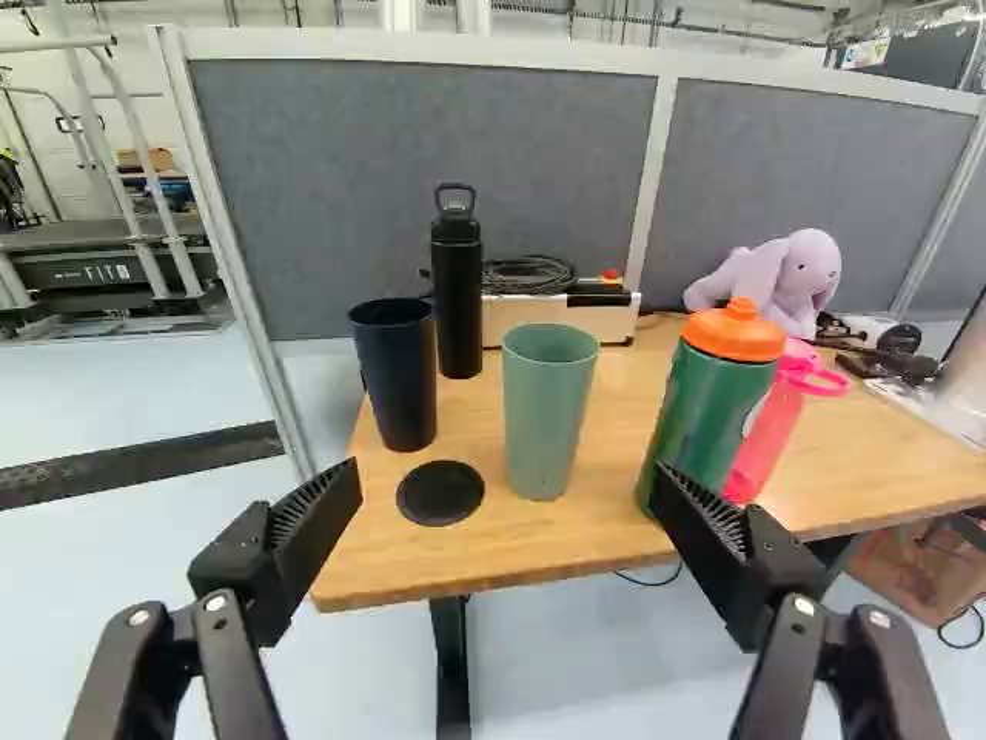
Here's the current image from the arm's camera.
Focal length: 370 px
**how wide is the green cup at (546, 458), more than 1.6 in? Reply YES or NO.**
YES

